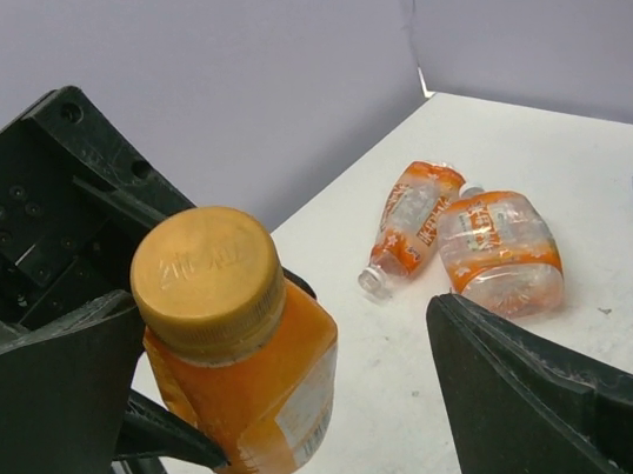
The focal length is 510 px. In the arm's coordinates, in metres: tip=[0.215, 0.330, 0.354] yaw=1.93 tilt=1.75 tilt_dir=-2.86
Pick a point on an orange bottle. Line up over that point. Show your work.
Orange bottle: at (498, 251)
Spot straight below the gripper: (290, 311)
Gap right in the image ≈ 0.102 m
Gap up in the image ≈ 0.282 m
Image right, in the arm's axes = (cos(yaw), sin(yaw)) = (cos(1.93), sin(1.93)) = (-0.352, 0.936)
Image up, in the arm's axes = (-sin(yaw), cos(yaw)) = (-0.936, -0.352)
Move = gap right * image right + gap up * image up = 0.102 * (-0.352, 0.936) + 0.282 * (-0.936, -0.352) = (-0.300, -0.004) m
Target = tip + move = (0.215, 0.330) + (-0.300, -0.004) = (-0.085, 0.326) m
Length of the move = sqrt((-0.300)^2 + (-0.004)^2) = 0.300 m
Lined up to begin with (within 0.02 m)? 0.300 >= 0.02, so no
